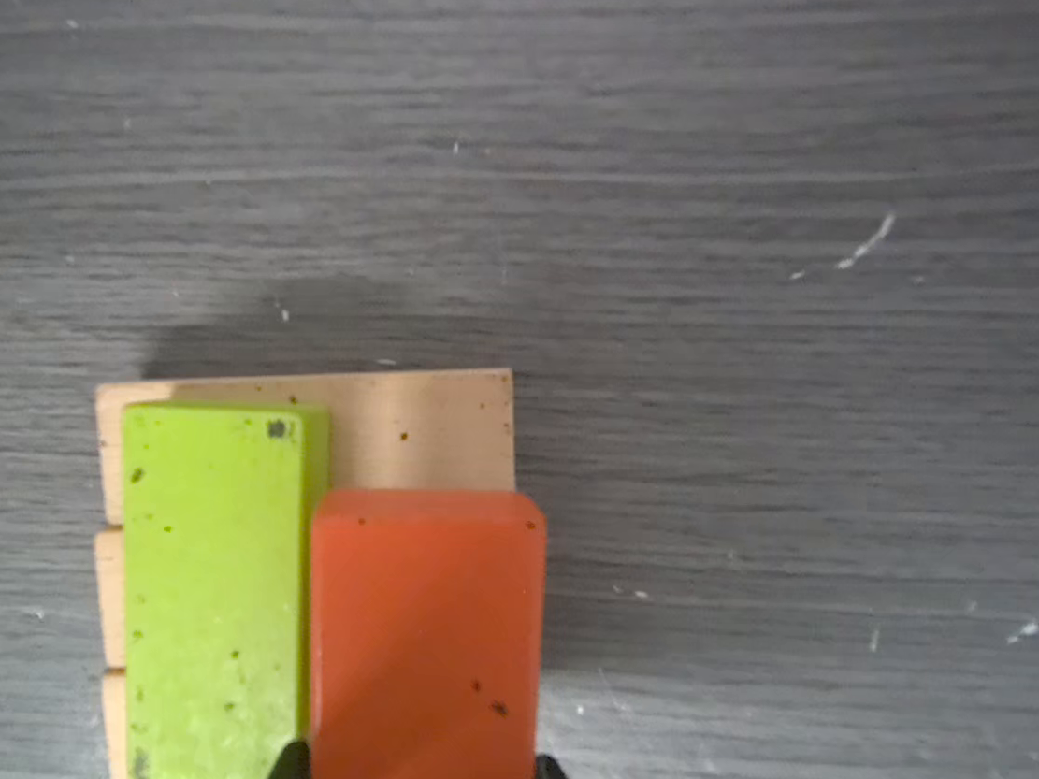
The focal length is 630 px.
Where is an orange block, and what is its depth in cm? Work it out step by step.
Location: (425, 563)
Endpoints: (312, 730), (534, 730)
Size in pixels = 534 - 312 = 222 px
Real size ~ 2.7 cm
Depth = focal length * real size / size in pixels = 630 * 2.7 / 222 = 7.7 cm
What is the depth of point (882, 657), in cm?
11.5
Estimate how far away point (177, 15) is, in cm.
11.6
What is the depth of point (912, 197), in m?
0.106
